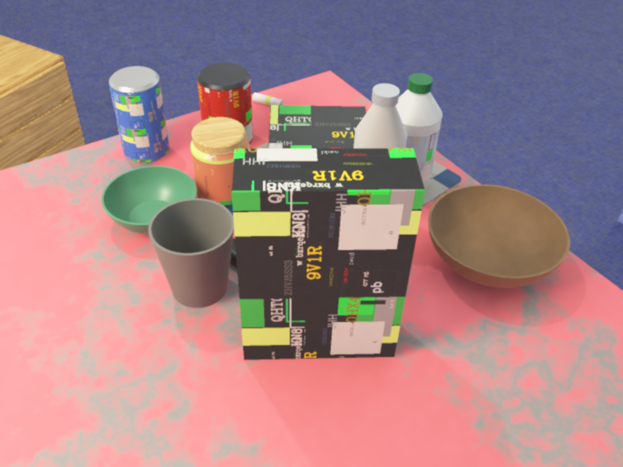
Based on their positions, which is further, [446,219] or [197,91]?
[197,91]

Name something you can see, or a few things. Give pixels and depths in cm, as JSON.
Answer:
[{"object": "battery", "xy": [266, 100], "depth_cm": 104.4}, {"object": "can", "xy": [226, 94], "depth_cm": 88.6}, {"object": "cup", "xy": [194, 235], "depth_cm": 74.9}]

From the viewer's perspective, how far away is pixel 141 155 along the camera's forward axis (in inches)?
36.04

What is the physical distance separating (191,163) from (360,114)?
0.27 m

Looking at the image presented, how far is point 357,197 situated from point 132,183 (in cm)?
42.0

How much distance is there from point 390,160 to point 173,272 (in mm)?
270

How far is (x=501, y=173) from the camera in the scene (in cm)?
229.3

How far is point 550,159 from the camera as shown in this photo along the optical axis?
2.36 metres

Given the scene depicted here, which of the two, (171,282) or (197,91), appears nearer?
(171,282)

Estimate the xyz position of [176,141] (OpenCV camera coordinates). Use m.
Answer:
(-0.202, -0.138, 0.973)

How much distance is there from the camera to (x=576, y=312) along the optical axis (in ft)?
2.44

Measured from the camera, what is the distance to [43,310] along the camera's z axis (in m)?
0.73

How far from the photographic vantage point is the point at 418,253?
31.85 inches

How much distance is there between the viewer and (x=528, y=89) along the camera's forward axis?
107.44 inches

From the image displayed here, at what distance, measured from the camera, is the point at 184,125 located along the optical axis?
39.54 inches

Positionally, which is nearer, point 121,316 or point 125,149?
point 121,316

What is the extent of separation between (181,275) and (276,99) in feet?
1.46

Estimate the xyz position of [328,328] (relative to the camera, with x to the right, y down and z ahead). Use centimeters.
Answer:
(1.7, 9.5, 65.3)
